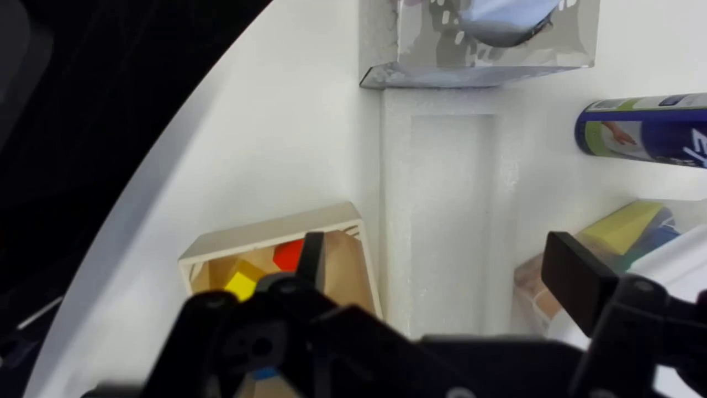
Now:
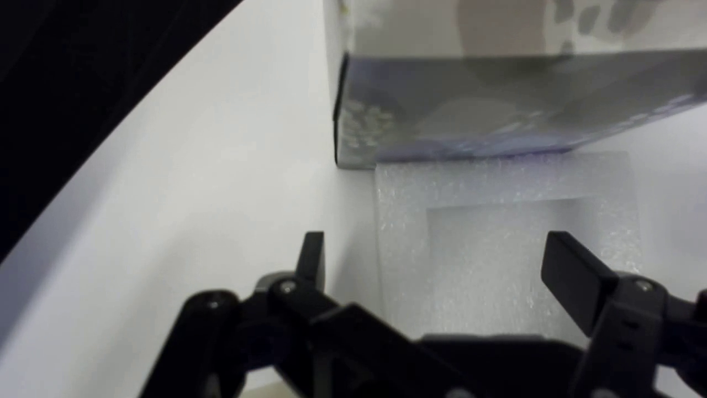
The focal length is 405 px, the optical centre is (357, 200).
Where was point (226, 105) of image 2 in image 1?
[296, 46]
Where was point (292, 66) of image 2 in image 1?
[337, 23]
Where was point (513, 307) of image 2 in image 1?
[451, 172]
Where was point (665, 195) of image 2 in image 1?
[542, 115]
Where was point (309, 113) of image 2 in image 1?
[345, 54]
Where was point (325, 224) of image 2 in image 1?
[352, 122]
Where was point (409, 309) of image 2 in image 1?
[396, 171]
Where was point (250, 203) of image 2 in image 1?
[310, 107]
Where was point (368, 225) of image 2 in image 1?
[376, 124]
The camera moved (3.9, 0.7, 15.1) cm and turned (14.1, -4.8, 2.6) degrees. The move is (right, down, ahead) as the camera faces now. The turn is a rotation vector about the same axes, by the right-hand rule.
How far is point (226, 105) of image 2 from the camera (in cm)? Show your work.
Match in image 1: (296, 46)
Lens distortion: small
Corrected for the turn = (296, 46) rotated by (-14.1, 4.8, -2.6) degrees = (329, 155)
Shift in x = 329 - 226 = 103 px
Pixels from centre = 329 - 357 = -28 px
Depth = (focal length · move right - pixels from centre · move ahead) / shift = (405 · 3.9 - (-28) · 15.1) / 103 = (1579.5 - (-422.8)) / 103 = 2002.3 / 103 = 19.4 cm
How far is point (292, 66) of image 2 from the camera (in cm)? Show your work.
Match in image 1: (337, 23)
Lens distortion: small
Corrected for the turn = (337, 23) rotated by (-14.1, 4.8, -2.6) degrees = (366, 133)
Shift in x = 366 - 292 = 74 px
Pixels from centre = 366 - 357 = 9 px
Depth = (focal length · move right - pixels from centre · move ahead) / shift = (405 · 3.9 - 9 · 15.1) / 74 = (1579.5 - 135.9) / 74 = 1443.6 / 74 = 19.5 cm
